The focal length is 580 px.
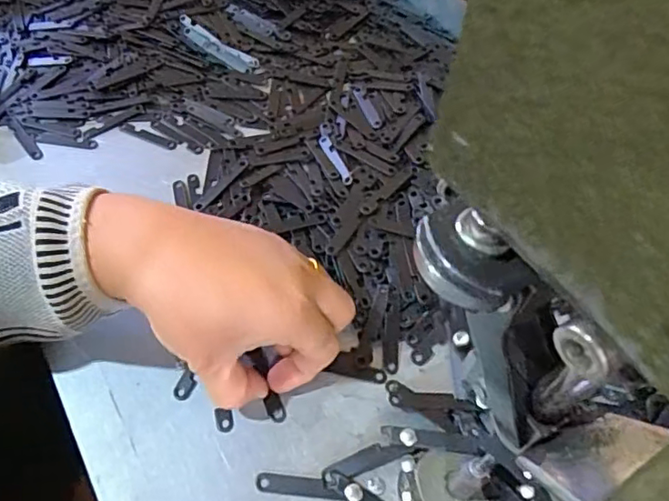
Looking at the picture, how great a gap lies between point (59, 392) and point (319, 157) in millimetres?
224

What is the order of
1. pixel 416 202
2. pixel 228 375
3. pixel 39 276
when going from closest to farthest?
pixel 39 276 < pixel 228 375 < pixel 416 202

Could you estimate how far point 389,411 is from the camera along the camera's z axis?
326 mm

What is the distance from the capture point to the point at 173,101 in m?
0.443

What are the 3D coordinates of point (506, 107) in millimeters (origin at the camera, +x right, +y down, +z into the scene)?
(25, -21, 87)

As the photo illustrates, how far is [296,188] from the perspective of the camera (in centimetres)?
39.0

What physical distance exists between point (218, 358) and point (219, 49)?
29.9cm

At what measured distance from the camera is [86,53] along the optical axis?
458 millimetres

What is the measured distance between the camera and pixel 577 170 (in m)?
0.081

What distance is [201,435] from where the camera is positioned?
1.025 feet

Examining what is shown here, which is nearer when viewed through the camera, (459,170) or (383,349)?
(459,170)

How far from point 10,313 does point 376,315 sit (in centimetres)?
19.7

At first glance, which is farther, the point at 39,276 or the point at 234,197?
the point at 234,197

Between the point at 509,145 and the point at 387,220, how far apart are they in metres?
0.285

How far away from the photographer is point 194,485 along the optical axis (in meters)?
0.301

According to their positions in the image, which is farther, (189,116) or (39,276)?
(189,116)

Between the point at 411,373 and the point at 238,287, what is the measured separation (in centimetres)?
12.3

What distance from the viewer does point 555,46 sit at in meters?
0.074

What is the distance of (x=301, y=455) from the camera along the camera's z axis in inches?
12.24

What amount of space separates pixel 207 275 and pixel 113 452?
0.392 feet

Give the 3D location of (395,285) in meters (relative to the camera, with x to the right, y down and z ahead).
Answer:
(0.036, 0.020, 0.359)

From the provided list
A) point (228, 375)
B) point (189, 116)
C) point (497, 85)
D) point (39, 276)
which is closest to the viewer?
point (497, 85)

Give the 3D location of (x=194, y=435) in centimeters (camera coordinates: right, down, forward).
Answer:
(-7.5, 9.8, 31.2)
